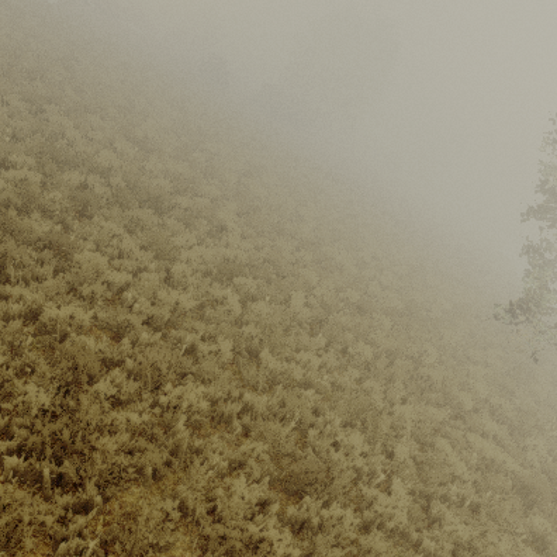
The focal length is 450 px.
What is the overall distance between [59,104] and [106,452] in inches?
568

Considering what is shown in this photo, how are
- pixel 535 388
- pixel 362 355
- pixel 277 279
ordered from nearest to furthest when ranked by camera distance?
pixel 362 355 < pixel 277 279 < pixel 535 388

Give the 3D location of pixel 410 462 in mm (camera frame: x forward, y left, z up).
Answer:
(7125, -2258, -3145)

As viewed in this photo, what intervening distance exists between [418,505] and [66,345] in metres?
5.25

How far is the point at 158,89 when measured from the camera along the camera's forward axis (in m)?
28.0

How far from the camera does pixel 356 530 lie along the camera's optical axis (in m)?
5.76

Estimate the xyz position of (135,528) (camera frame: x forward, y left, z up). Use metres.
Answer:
(4.03, 1.29, -2.29)

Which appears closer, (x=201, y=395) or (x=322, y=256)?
(x=201, y=395)

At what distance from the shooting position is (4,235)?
26.6 ft

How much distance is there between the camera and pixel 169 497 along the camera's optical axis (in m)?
4.86

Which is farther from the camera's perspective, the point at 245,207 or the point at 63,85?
the point at 63,85

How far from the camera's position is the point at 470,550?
5.73 m

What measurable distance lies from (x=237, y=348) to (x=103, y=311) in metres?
2.14

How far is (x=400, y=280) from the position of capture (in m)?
17.5

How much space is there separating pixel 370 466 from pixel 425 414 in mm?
2754

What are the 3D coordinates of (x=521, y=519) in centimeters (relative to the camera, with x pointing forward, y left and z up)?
(721, -446, -442)

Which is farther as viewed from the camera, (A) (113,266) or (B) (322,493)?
(A) (113,266)

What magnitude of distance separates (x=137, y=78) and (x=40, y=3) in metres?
9.98

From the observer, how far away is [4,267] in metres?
7.27

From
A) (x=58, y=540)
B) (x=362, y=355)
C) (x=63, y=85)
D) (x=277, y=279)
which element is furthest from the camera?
(x=63, y=85)
